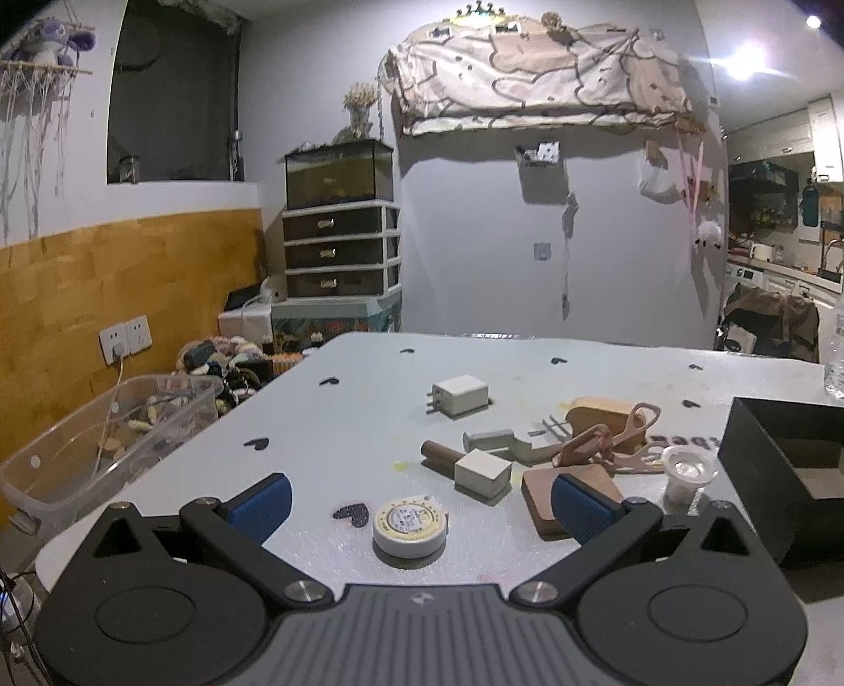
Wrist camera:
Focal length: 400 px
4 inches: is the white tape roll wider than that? no
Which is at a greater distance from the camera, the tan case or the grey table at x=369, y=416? the grey table
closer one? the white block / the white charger the white block
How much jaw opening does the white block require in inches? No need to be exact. 2 inches
